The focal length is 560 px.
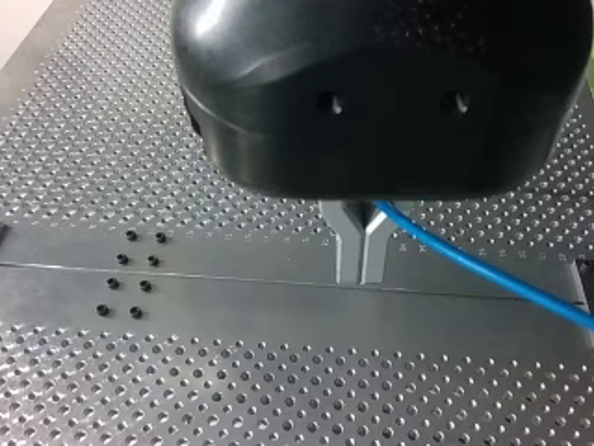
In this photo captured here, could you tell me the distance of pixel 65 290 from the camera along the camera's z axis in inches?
21.19

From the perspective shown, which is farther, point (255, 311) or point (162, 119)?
point (162, 119)

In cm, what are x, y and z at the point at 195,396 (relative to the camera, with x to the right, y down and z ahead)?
(-8.4, 14.5, 47.0)

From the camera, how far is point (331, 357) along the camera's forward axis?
0.487 metres

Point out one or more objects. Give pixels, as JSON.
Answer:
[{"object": "cable", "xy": [515, 287]}]

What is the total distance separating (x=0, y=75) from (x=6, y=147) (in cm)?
15.7

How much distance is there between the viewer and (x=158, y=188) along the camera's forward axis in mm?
631

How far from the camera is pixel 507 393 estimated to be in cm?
46.5

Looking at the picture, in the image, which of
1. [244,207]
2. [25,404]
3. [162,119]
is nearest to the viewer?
[25,404]

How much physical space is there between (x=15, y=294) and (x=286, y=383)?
0.885ft

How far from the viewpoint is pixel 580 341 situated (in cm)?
49.7

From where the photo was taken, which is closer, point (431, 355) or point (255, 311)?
point (431, 355)

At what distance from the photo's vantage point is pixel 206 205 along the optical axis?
613 millimetres

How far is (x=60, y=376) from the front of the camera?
1.574 feet

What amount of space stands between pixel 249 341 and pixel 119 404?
11.7 cm

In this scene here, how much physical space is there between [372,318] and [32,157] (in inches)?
17.11

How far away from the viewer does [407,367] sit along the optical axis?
1.587ft

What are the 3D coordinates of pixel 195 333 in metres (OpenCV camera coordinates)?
(-0.090, 0.099, 0.505)
